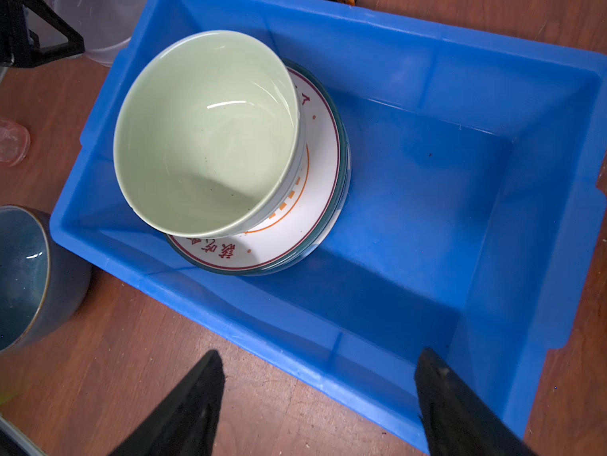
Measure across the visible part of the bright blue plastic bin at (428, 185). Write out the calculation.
Real size ~ 37.6 cm
Edges: (84, 128), (587, 274)
Size in pixels = sqrt((587 - 84)**2 + (274 - 128)**2) = 524 px
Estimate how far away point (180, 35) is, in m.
0.268
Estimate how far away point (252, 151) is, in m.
0.263
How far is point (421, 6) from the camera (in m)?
0.295
